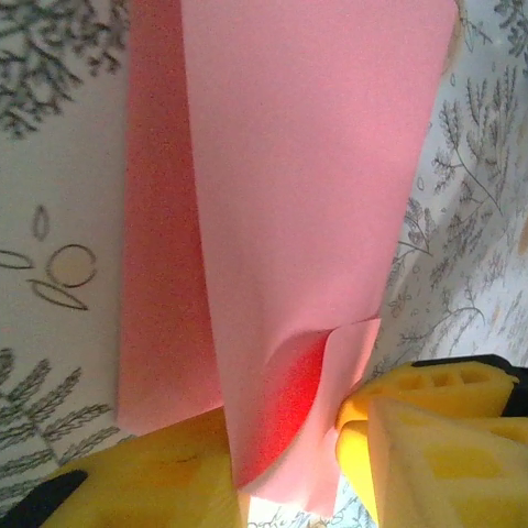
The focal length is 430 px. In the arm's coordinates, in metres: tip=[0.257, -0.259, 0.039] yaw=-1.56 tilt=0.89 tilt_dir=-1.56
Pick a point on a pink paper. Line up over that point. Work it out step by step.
Pink paper: at (311, 94)
Going straight down, the gripper lands at: (250, 384)
Error right in the image ≈ 0.027 m
Error up in the image ≈ 0.065 m
Image right, in the arm's axes = (cos(yaw), sin(yaw)) = (cos(-1.56), sin(-1.56)) = (0.011, -1.000)
Image up, in the arm's axes = (-sin(yaw), cos(yaw)) = (1.000, 0.011)
Move = error right · image right + error up · image up = 0.027 · (0.011, -1.000) + 0.065 · (1.000, 0.011) = (0.065, -0.026) m
New position = tip + move = (0.257, -0.259) + (0.065, -0.026) = (0.322, -0.285) m
Distance to move = √(0.065² + (-0.026)²) = 0.070 m
Already lined up (within 0.02 m)? 0.070 ≥ 0.02, so no
